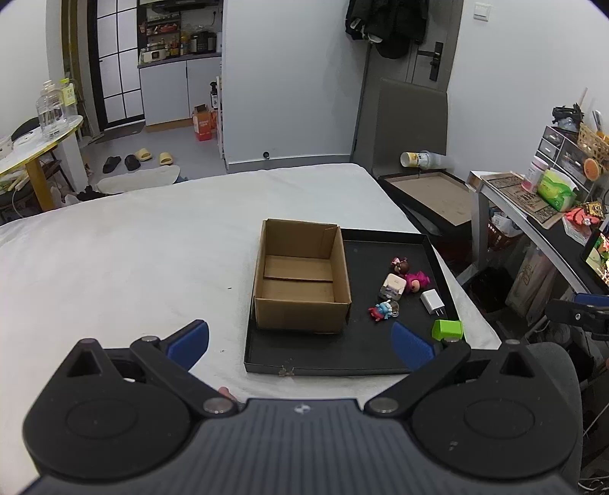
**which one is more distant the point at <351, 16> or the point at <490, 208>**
The point at <351, 16>.

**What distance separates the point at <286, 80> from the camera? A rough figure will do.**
1.56 m.

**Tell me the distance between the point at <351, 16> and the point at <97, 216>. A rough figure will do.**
1.56 m.

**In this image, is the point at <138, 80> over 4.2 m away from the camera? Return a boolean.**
False

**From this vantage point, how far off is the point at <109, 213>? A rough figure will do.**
0.73 m.

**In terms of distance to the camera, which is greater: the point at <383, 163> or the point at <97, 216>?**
The point at <383, 163>.

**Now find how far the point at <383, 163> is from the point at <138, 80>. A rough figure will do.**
2.99 m.

